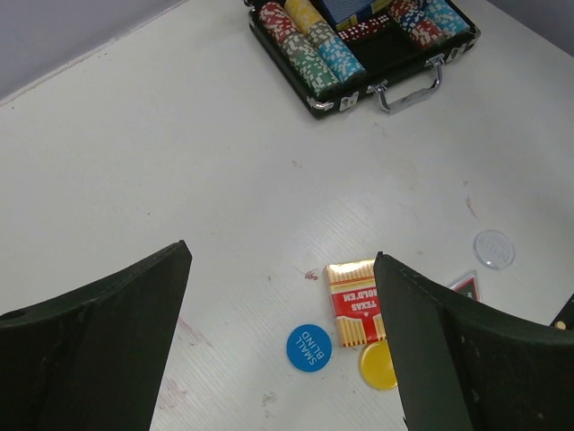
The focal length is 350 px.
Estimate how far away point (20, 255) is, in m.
0.415
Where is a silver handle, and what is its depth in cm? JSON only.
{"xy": [435, 62], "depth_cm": 51.0}
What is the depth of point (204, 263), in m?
0.420
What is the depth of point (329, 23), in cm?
54.6
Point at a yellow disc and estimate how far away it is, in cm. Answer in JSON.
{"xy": [378, 370], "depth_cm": 38.0}
